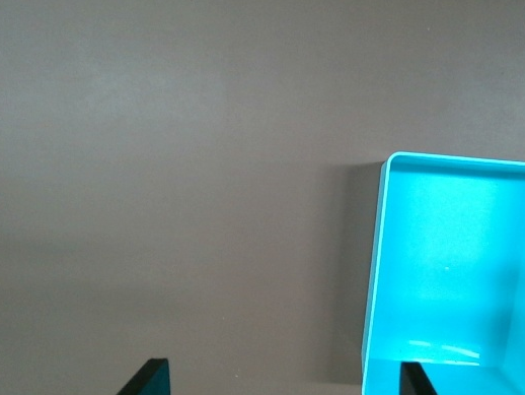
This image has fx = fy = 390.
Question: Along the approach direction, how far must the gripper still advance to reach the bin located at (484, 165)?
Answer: 342 mm more.

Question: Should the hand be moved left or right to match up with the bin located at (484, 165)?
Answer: Pretty sure it's right.

